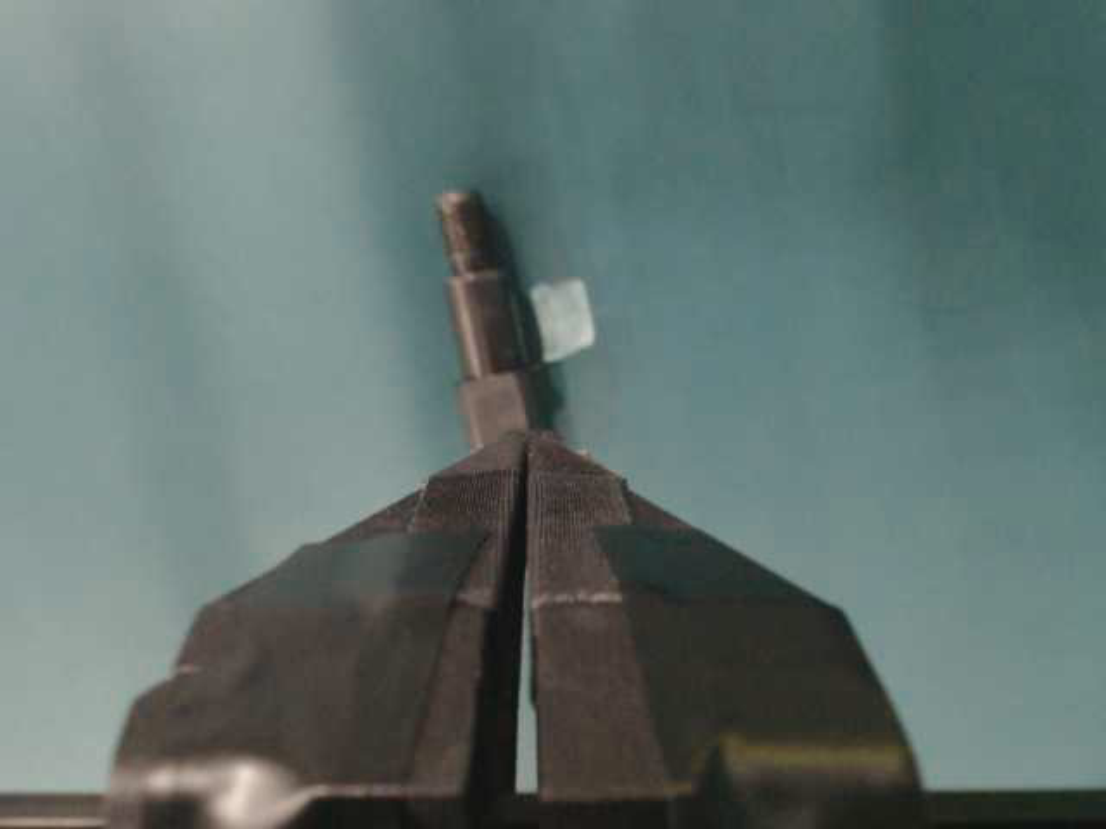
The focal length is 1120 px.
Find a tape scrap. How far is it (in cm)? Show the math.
Location: (565, 318)
Edge pixels: (556, 281), (572, 354)
Size in the image = √((572 − 556)² + (354 − 281)²) = 75 px
Physical size ≈ 1.6 cm
Distance = focal length × physical size / size in the image = 1120 × 1.6 / 75 = 23.9 cm
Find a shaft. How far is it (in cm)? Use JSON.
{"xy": [481, 318], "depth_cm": 23.7}
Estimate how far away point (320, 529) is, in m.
0.260
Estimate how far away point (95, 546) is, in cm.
26.5
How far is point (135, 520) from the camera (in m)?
0.263
